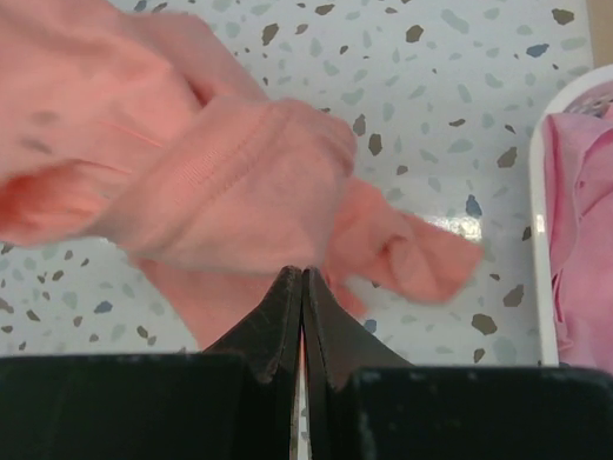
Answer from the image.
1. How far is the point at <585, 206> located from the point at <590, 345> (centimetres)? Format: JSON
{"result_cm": 10.0}
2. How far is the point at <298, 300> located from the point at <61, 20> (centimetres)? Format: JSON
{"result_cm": 17.9}
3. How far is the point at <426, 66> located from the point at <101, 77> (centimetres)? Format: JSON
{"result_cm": 31.1}
